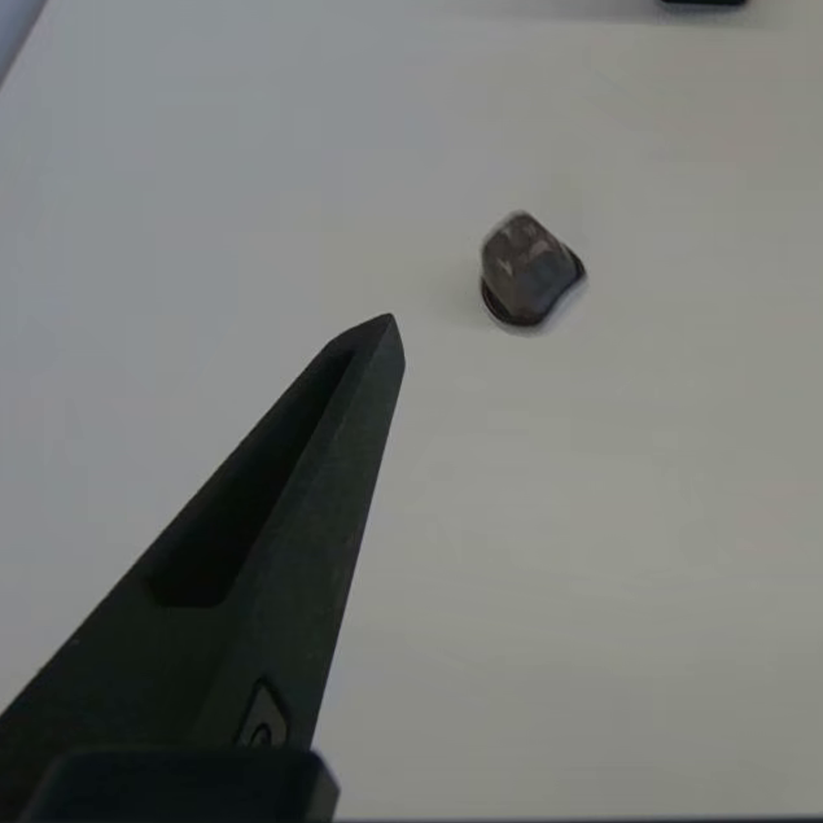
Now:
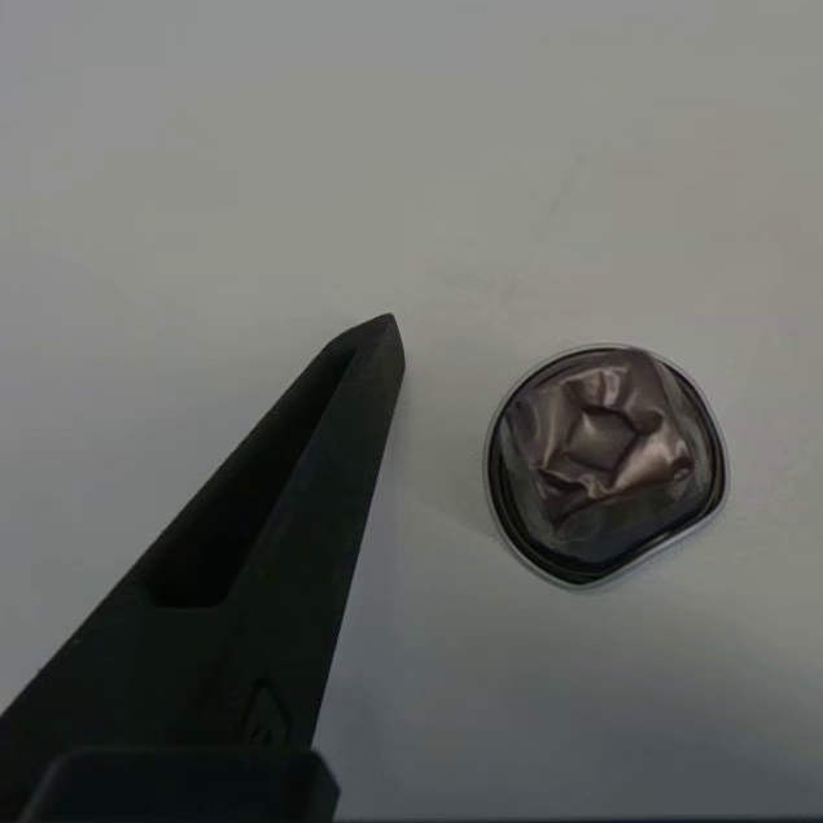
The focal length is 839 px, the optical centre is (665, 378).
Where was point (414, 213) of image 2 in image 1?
[413, 225]
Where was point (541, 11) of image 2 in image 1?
[435, 127]
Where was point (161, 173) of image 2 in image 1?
[298, 251]
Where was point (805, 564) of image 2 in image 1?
[630, 289]
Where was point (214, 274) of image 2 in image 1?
[338, 280]
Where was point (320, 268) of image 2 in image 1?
[383, 261]
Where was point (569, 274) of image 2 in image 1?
[489, 223]
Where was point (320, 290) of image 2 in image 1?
[386, 269]
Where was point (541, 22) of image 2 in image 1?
[437, 132]
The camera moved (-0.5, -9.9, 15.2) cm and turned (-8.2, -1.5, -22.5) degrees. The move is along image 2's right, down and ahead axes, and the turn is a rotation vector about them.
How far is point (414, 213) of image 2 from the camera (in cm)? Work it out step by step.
Same point in image 1: (413, 225)
Lens distortion: small
Corrected for the turn = (413, 225) rotated by (8.2, 1.5, 22.5) degrees = (530, 16)
Parallax in y = 16 - 213 = -197 px
Pixels from centre = 16 - 378 = -362 px
Depth = (focal length * move down - pixels from centre * move ahead) / parallax = (839 * (-9.9) - (-362) * 15.2) / (-197) = (-8306.1 - (-5502.4)) / (-197) = -2803.7 / (-197) = 14.2 cm
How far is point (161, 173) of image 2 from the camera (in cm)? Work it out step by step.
Same point in image 1: (298, 251)
Lens distortion: small
Corrected for the turn = (298, 251) rotated by (8.2, 1.5, 22.5) degrees = (410, -4)
Parallax in x = 410 - 161 = 249 px
Pixels from centre = 410 - 665 = -255 px
Depth = (focal length * move right - pixels from centre * move ahead) / parallax = (839 * (-0.5) - (-255) * 15.2) / 249 = (-419.5 - (-3876)) / 249 = 3456.5 / 249 = 13.9 cm
